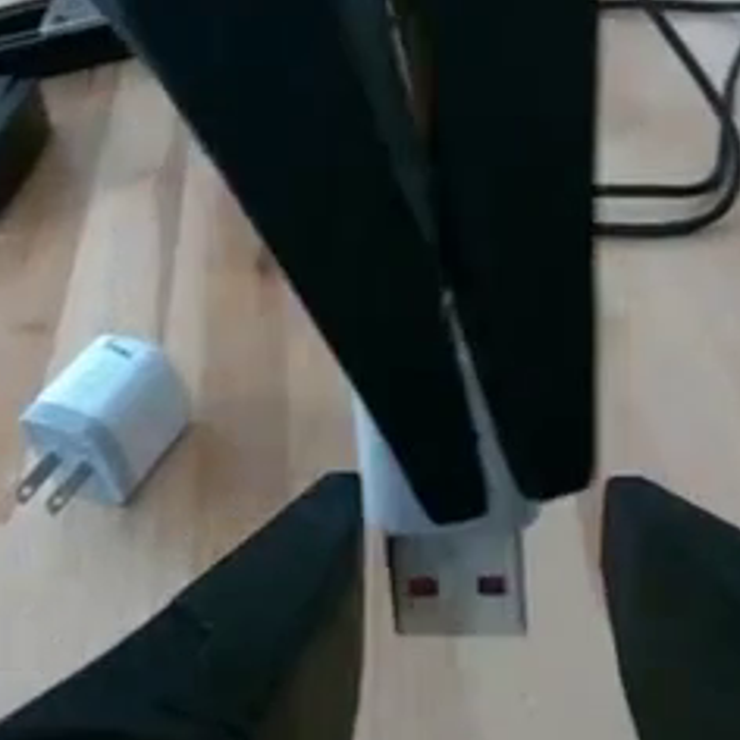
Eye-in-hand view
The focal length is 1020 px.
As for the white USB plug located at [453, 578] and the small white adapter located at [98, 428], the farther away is the small white adapter.
